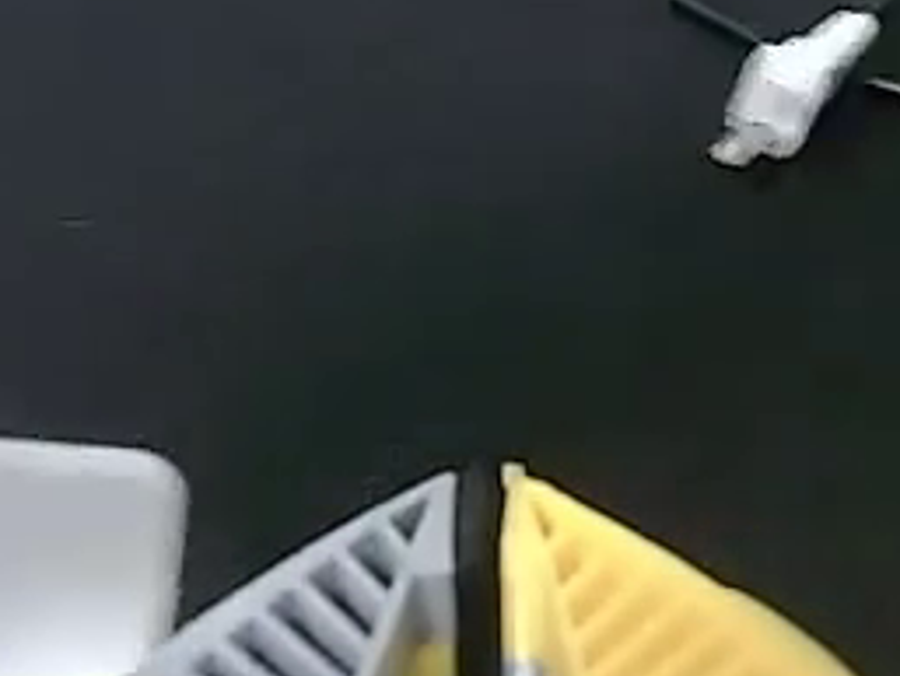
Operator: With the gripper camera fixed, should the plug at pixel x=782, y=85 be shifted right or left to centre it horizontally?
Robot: Left
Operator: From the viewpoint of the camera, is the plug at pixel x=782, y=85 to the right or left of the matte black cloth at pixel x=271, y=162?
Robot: Right
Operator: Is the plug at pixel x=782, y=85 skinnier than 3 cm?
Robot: Yes
